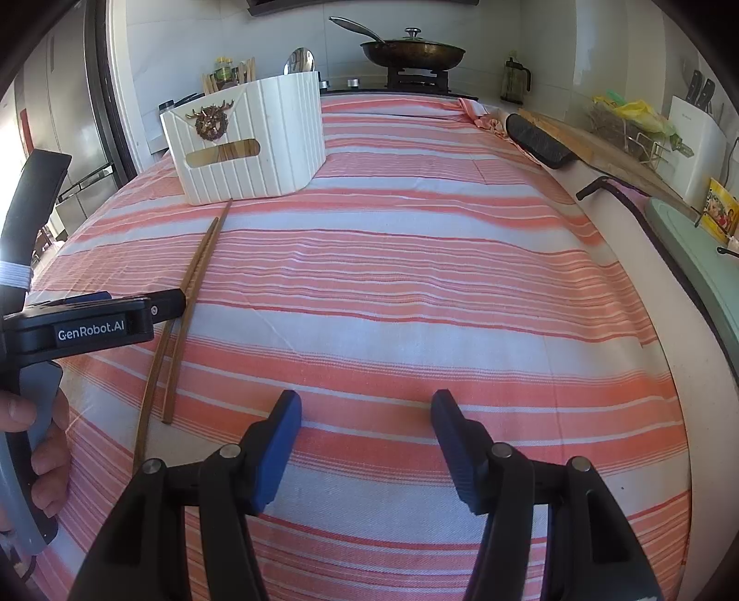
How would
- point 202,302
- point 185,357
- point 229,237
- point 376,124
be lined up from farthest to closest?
point 376,124 > point 229,237 > point 202,302 > point 185,357

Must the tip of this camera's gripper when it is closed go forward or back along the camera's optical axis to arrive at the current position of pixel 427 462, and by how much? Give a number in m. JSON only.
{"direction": "back", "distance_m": 0.024}

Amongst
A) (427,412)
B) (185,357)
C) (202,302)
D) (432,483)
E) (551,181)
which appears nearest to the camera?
(432,483)

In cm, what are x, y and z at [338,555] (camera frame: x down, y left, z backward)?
(9.1, 1.0, -8.1)

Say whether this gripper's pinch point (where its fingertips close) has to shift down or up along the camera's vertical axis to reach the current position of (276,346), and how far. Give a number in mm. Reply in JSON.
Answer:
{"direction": "up", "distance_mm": 22}

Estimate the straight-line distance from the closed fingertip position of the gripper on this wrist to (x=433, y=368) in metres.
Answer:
0.04

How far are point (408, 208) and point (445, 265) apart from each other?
0.256ft

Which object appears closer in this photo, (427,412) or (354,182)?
(427,412)

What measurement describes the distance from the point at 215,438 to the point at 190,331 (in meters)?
0.07

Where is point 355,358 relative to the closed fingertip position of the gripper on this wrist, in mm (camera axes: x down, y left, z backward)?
(-17, 6, -11)

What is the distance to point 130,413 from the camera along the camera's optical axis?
116mm

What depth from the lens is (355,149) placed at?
34.1cm

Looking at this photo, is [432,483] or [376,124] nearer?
[432,483]

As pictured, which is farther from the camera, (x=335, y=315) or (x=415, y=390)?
(x=335, y=315)

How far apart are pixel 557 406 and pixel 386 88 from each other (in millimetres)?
809

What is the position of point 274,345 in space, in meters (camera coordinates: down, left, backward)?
(0.014, 0.049, -0.147)

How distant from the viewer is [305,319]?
6.19 inches

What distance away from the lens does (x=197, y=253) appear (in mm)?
206

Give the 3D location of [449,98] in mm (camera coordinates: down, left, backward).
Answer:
(-520, -200, -497)

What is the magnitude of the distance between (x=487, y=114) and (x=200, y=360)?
2.218 feet

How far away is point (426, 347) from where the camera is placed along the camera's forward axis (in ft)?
0.47

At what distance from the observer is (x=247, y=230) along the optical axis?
8.65 inches

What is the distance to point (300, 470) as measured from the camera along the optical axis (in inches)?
4.13

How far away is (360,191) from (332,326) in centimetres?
16.1

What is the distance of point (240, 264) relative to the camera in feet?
0.63

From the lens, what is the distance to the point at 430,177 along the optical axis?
270mm

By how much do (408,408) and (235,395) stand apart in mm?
84
